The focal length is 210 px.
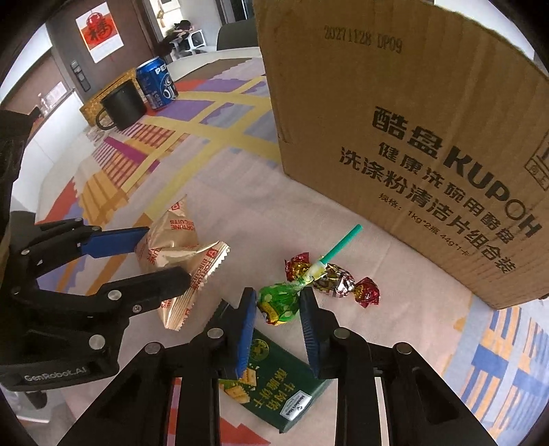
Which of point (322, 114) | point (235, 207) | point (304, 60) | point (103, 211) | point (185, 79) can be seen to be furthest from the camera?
point (185, 79)

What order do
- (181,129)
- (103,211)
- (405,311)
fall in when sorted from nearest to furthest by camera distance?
(405,311) < (103,211) < (181,129)

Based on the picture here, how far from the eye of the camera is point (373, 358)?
0.066 meters

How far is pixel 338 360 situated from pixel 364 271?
0.265 ft

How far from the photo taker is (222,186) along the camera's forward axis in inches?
7.40

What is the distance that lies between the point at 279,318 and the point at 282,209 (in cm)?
8.7

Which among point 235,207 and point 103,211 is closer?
point 235,207

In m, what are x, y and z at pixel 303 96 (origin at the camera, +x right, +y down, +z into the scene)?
(0.014, -0.074, 0.094)

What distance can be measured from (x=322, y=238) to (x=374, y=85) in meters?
0.108

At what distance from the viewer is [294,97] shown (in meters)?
0.098

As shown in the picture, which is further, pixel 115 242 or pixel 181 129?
pixel 181 129

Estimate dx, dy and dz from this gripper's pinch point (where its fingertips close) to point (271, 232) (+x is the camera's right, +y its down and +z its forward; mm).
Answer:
(-5, -40, 30)

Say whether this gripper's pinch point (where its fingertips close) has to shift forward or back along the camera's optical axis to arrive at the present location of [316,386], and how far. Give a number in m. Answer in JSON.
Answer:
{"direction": "back", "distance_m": 0.032}

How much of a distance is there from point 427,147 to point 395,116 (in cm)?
2.0

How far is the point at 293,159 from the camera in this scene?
15.1 centimetres

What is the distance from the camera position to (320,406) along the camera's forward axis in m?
0.099

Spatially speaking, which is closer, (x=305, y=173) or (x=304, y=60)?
(x=304, y=60)

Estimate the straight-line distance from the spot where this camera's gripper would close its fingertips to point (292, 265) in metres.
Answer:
0.020

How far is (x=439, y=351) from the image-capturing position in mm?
99

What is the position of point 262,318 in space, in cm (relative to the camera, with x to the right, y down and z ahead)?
(-1.0, 5.4, 13.1)

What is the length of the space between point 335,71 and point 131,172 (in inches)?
11.02

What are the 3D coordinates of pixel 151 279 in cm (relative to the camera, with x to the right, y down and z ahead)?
(-6.4, 2.2, 9.2)

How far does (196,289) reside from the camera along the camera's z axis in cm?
11.4

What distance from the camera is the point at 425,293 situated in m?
0.120

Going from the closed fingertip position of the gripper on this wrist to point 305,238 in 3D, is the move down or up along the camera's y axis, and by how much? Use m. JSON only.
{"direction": "up", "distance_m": 0.035}

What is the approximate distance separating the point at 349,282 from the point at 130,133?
44.1cm

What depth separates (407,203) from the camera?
0.106 m
